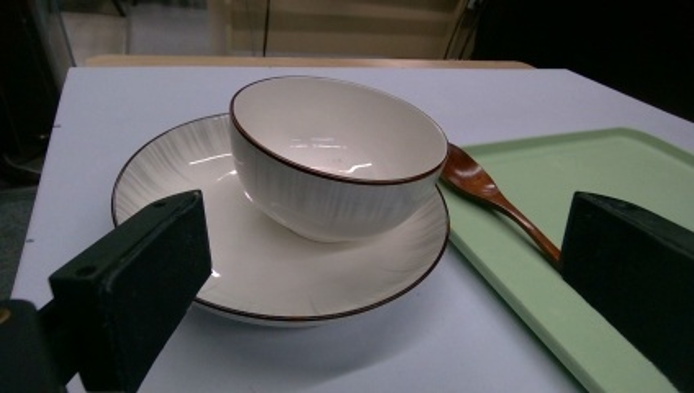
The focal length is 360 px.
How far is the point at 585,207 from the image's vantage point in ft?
0.277

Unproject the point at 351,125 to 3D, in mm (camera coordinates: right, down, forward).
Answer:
(3, -47, 235)

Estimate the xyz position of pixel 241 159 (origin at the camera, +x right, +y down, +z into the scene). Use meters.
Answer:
(-0.049, -0.017, 0.164)

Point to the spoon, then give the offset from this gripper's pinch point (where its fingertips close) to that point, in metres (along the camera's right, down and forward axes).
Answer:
[491, 197], offset (0.097, -0.002, 0.150)

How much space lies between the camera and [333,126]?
0.235 meters

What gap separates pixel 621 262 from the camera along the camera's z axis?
0.075 metres

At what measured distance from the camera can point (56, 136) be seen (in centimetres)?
26.2

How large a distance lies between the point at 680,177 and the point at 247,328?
1.498 ft

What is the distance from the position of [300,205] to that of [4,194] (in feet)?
4.800

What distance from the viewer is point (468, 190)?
266 mm

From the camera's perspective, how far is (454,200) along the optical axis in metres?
0.270

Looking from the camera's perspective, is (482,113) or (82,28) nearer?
(482,113)

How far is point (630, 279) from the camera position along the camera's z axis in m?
0.072

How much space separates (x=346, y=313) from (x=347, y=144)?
0.122 m

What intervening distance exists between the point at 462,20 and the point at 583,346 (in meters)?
1.863

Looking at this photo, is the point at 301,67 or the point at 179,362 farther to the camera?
the point at 301,67

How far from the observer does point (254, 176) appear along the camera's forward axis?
0.162 meters

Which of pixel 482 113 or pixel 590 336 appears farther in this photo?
pixel 482 113
